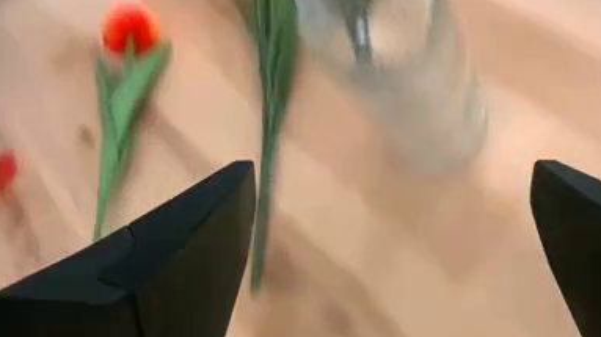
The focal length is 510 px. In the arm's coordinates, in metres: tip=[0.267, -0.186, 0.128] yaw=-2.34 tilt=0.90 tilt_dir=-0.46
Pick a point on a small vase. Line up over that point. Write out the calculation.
Small vase: at (377, 21)
Where the gripper would land: (496, 281)
Offset right in the picture ~ -0.012 m
Offset up in the picture ~ 0.062 m
Picture right, in the arm's axes = (cos(yaw), sin(yaw)) = (cos(-2.34), sin(-2.34)) = (-0.696, -0.718)
Picture up, in the arm's axes = (-sin(yaw), cos(yaw)) = (0.718, -0.696)
Move = offset right * picture right + offset up * picture up = -0.012 * (-0.696, -0.718) + 0.062 * (0.718, -0.696) = (0.053, -0.035) m
Target = tip + move = (0.267, -0.186) + (0.053, -0.035) = (0.320, -0.221) m
Length of the move = sqrt(0.053**2 + (-0.035)**2) = 0.064 m
Lined up already (within 0.02 m)? 0.064 >= 0.02, so no
